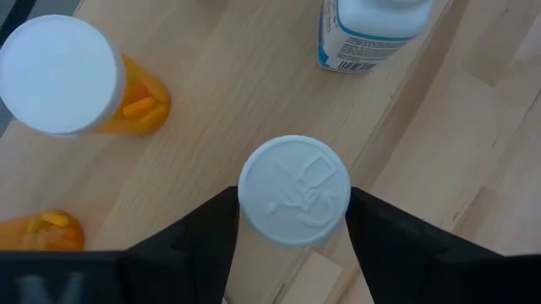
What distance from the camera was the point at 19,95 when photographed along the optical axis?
0.322 ft

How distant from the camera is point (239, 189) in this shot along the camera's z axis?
8.8 centimetres

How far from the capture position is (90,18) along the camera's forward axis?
0.522ft

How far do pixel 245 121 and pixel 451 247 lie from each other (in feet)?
0.404

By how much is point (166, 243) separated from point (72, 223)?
5.48 inches

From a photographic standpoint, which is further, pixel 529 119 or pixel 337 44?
pixel 529 119

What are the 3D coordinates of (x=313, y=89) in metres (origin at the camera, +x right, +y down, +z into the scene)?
(0.024, -0.039, 0.163)

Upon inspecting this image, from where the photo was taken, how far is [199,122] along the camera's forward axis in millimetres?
163

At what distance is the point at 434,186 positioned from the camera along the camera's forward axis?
1.026 feet

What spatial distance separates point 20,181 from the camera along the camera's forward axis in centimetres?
16.2

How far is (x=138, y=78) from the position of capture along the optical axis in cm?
13.3

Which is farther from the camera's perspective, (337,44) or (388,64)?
(388,64)

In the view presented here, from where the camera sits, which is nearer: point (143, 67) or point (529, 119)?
point (143, 67)

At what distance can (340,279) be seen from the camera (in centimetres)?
31.3

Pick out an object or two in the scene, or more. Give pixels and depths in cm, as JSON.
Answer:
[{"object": "white-capped bottle", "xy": [294, 190], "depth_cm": 8.8}]

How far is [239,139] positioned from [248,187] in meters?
0.079

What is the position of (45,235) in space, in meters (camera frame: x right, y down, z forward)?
(-0.126, 0.045, 0.150)

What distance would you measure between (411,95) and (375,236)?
0.913 feet
